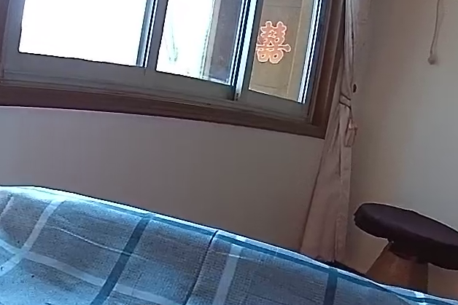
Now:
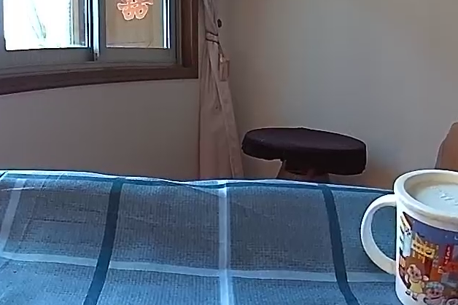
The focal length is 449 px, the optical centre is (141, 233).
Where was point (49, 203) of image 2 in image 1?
[267, 280]
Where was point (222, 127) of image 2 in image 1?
[336, 194]
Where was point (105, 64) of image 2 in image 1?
[242, 106]
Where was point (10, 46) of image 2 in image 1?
[160, 67]
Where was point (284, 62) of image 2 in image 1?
[407, 142]
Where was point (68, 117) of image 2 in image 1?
[199, 151]
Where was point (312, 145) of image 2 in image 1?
[421, 233]
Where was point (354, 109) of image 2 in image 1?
out of view
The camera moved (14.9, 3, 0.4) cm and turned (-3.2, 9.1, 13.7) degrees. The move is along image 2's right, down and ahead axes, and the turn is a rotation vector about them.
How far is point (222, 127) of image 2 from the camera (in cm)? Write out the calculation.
In image 1: (336, 194)
Lens distortion: too large to triangulate
Depth by eye ≈ 235.5 cm
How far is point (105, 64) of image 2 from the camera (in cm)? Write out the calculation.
In image 1: (242, 106)
Lens distortion: too large to triangulate
Depth by eye ≈ 183.9 cm
